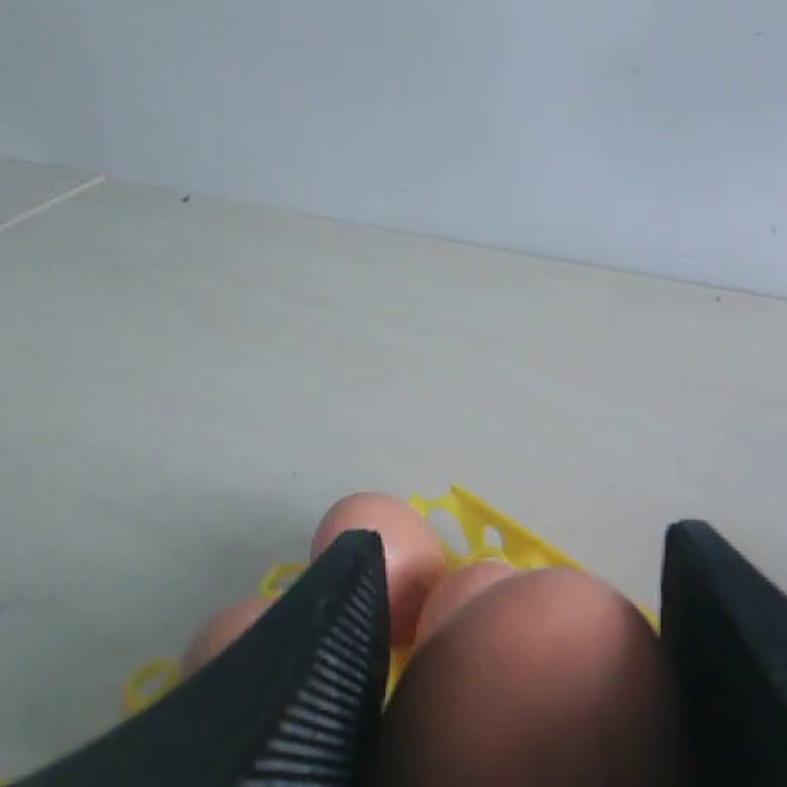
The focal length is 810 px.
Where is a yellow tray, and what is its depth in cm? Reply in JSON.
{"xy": [494, 536], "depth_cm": 31.2}
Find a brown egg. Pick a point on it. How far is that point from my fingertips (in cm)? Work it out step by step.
Where the fingertips would meet: at (523, 588), depth ~ 12.0 cm
Brown egg: at (541, 687), depth ~ 8.9 cm
Forward = object depth - fingertip depth = 8.9 - 12.0 = -3.1 cm
Right of the fingertips ~ 0.2 cm
Down from the fingertips ~ 0.2 cm
Total distance = sqrt(forward**2 + right**2 + down**2) = sqrt((-3.1)**2 + 0.2**2 + 0.2**2) = 3.1 cm
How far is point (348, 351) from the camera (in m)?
0.47
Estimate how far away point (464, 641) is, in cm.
9.6
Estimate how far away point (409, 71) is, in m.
0.50
